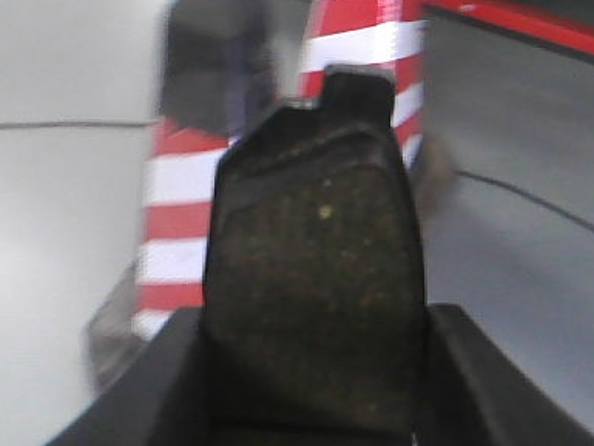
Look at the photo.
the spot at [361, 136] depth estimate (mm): 111
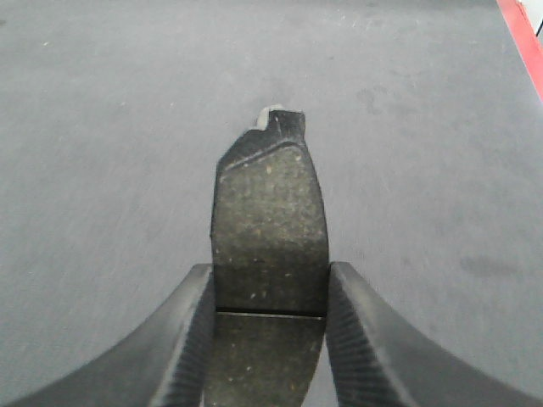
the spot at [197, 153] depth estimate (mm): 425
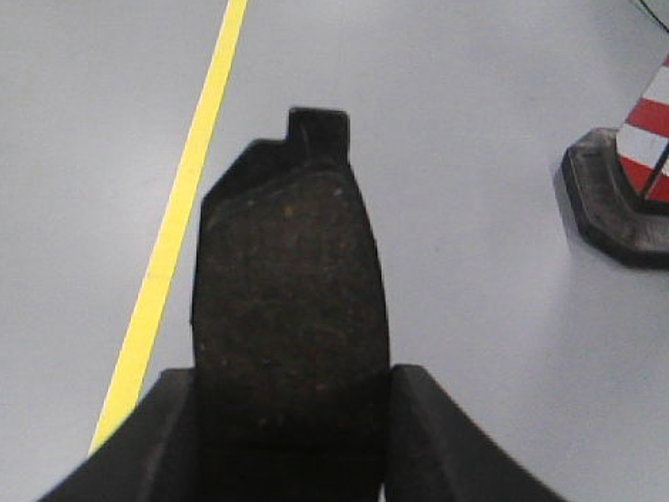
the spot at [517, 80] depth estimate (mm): 1847
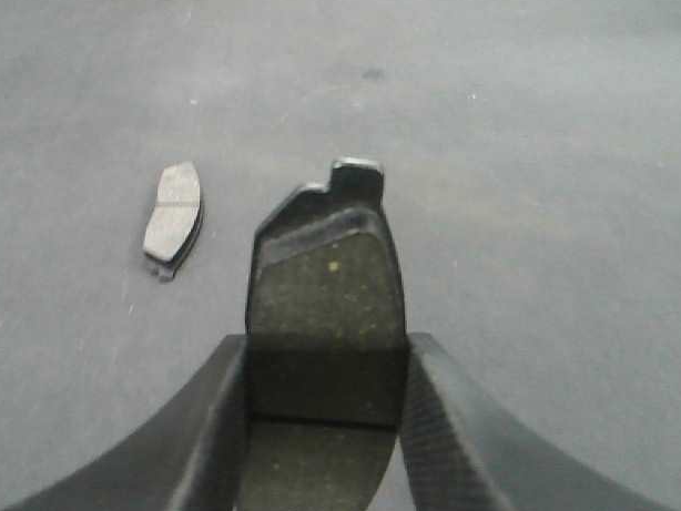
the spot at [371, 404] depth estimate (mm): 116
